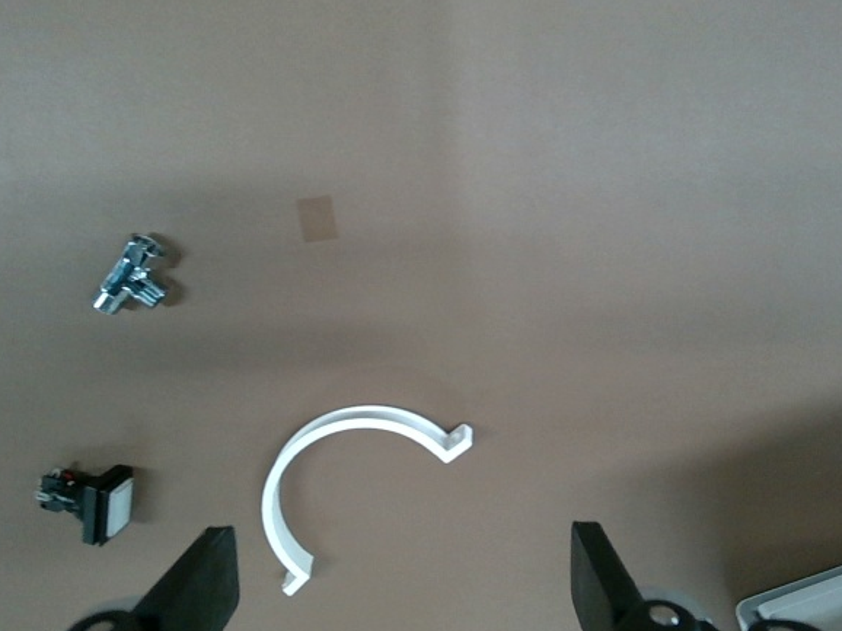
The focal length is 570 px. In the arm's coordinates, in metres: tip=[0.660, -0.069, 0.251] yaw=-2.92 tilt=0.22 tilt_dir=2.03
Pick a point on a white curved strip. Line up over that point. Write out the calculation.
White curved strip: pixel (382, 417)
Spot straight below the gripper: (409, 302)
Gap right in the picture ≈ -0.024 m
Gap up in the picture ≈ -0.088 m
Picture right, in the arm's axes = (cos(yaw), sin(yaw)) = (cos(-2.92), sin(-2.92)) = (-0.976, -0.220)
Picture up, in the arm's axes = (-sin(yaw), cos(yaw)) = (0.220, -0.976)
Move = gap right × picture right + gap up × picture up = -0.024 × (-0.976, -0.220) + (-0.088) × (0.220, -0.976) = (0.004, 0.091) m
Target = tip + move = (0.660, -0.069) + (0.004, 0.091) = (0.664, 0.022) m
Distance to move = √(0.004² + 0.091²) = 0.091 m
Lined up before the move (within 0.02 m)? 0.091 ≥ 0.02, so no
